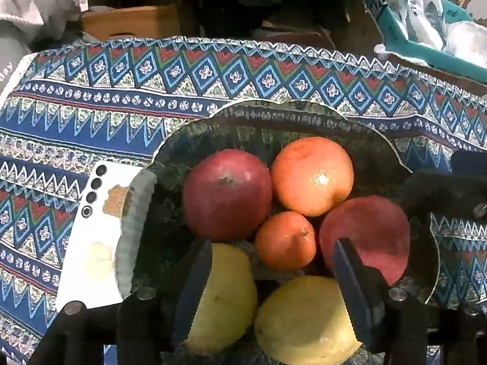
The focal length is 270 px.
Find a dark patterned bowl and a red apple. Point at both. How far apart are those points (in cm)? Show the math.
Dark patterned bowl: pixel (229, 111), depth ≈ 22.8 cm
Red apple: pixel (227, 193), depth ≈ 17.8 cm
Difference in the image plane ≈ 6.9 cm
Depth difference = 22.8 - 17.8 = 5.0 cm
Straight-line distance = √(difference in the image plane² + depth difference²) = √(6.9² + 5.0²) = 8.5 cm
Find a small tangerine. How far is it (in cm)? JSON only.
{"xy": [285, 241], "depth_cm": 17.9}
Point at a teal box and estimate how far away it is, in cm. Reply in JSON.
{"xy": [423, 26], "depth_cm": 41.8}
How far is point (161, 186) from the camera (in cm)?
22.8
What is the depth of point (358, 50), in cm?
52.9
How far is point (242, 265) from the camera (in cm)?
16.8
